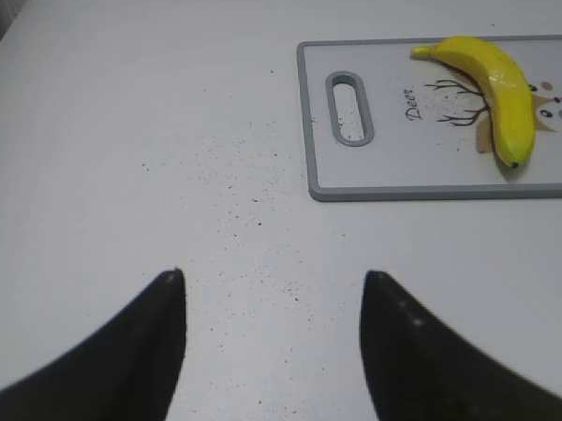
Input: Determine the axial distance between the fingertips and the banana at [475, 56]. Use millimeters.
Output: In the pointing direction, the distance still to close between the jaws and the banana at [475, 56] is 385 millimeters.
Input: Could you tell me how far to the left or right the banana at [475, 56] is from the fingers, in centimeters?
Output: The arm's lateral step to align the jaws with the banana at [475, 56] is 20.9 centimeters to the right.
